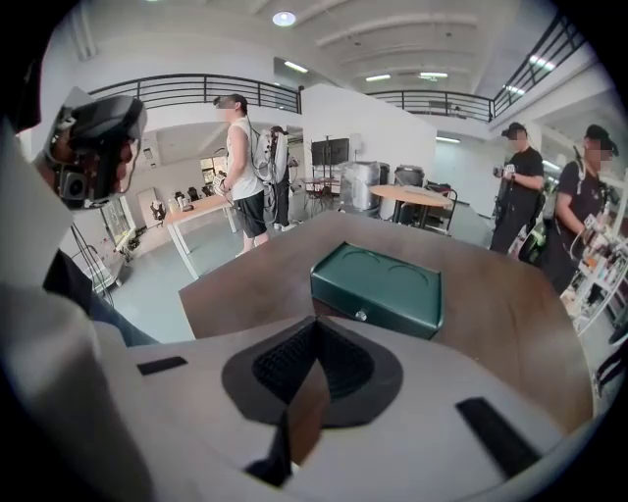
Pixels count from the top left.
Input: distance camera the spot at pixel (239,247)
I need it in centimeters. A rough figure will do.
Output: 216 cm
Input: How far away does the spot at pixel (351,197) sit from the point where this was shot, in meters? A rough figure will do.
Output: 2.64 m
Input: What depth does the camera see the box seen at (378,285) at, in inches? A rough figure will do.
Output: 10 in
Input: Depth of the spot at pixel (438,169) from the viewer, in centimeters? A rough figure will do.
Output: 406 cm
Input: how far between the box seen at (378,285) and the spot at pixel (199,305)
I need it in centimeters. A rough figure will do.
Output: 41 cm
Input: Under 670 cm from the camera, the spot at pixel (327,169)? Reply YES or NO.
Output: YES
